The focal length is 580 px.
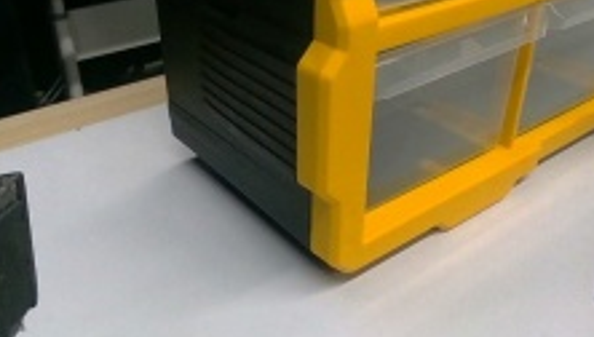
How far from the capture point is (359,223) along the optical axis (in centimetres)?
25.6

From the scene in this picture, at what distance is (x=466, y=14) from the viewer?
24.7 cm

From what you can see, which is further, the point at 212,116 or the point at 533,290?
the point at 212,116

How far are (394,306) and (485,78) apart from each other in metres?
0.122

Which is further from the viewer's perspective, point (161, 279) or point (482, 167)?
point (482, 167)

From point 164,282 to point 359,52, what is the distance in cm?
14.3

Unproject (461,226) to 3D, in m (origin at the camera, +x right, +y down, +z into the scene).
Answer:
(0.087, 0.030, 0.313)

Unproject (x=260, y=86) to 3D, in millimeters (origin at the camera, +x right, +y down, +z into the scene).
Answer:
(-16, -36, 256)

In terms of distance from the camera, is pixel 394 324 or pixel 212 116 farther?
pixel 212 116

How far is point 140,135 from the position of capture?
0.393 meters

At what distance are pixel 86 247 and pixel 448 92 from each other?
0.643 feet

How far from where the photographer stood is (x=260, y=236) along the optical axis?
0.304 meters

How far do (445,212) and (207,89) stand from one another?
0.136 m

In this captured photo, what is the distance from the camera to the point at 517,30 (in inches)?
10.74

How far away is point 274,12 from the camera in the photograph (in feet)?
0.753

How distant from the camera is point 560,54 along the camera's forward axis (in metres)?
0.334

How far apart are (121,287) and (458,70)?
18.9 centimetres

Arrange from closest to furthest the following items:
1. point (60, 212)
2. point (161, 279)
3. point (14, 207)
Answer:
1. point (14, 207)
2. point (161, 279)
3. point (60, 212)

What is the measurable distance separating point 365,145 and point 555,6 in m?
0.132

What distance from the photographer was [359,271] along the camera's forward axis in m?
0.283

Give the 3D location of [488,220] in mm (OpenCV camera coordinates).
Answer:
(102, 28, 318)

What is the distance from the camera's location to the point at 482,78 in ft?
0.964

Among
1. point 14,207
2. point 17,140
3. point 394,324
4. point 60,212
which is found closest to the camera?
point 14,207
